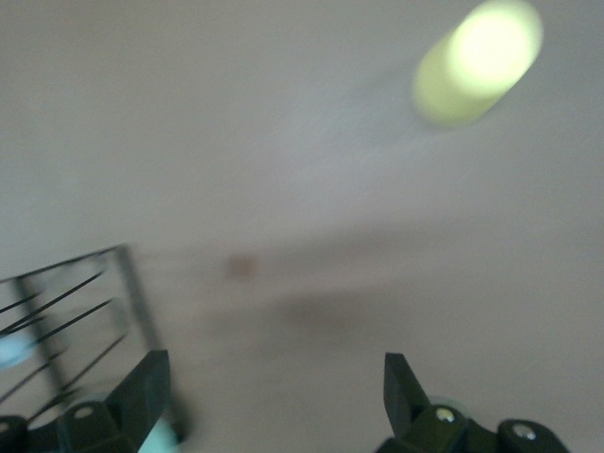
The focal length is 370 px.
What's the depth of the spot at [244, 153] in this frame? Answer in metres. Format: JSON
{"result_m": 0.36}

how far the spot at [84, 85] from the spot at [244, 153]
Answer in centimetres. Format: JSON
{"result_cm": 18}

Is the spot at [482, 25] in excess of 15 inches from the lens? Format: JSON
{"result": false}

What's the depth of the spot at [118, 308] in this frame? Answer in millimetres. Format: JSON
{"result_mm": 391}

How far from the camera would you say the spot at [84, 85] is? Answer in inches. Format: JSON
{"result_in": 14}

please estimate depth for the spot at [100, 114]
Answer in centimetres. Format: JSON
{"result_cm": 37}

